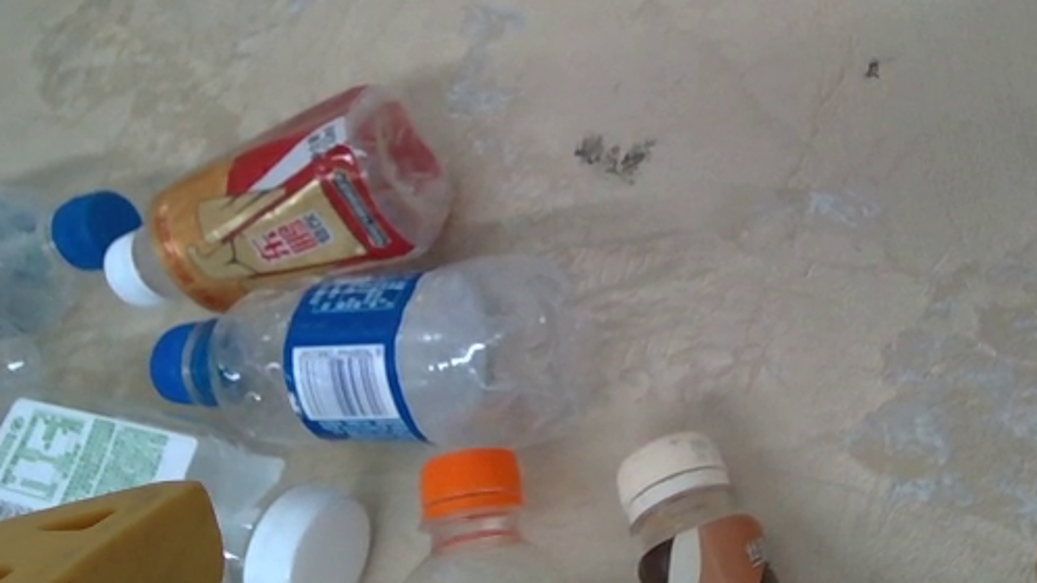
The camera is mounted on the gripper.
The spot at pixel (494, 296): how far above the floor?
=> 5.4cm
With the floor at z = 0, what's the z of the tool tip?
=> 16.9cm
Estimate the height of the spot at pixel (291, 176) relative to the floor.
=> 6.2cm
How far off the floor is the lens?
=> 26.4cm
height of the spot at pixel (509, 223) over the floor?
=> 0.0cm
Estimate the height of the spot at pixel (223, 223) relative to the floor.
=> 5.7cm
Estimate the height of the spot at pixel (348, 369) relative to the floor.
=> 5.7cm
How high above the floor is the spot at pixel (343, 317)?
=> 5.8cm
